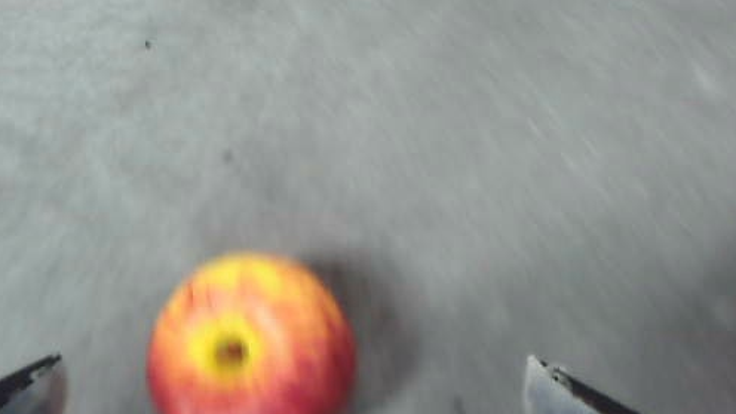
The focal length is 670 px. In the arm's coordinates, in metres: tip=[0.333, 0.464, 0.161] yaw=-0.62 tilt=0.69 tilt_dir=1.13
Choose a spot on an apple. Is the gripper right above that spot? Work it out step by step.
Apple: pixel (251, 347)
Going straight down, the gripper lands at: (350, 407)
Error right in the picture: about -0.029 m
Error up in the picture: about 0.017 m
Picture right, in the arm's axes = (cos(yaw), sin(yaw)) = (cos(-0.62), sin(-0.62)) = (0.814, -0.581)
Picture up, in the arm's axes = (-sin(yaw), cos(yaw)) = (0.581, 0.814)
Move = error right * picture right + error up * picture up = -0.029 * (0.814, -0.581) + 0.017 * (0.581, 0.814) = (-0.014, 0.031) m
Target = tip + move = (0.333, 0.464) + (-0.014, 0.031) = (0.319, 0.495) m
Length of the move = sqrt((-0.014)^2 + 0.031^2) = 0.034 m
Lined up (within 0.02 m)? 0.034 >= 0.02, so no
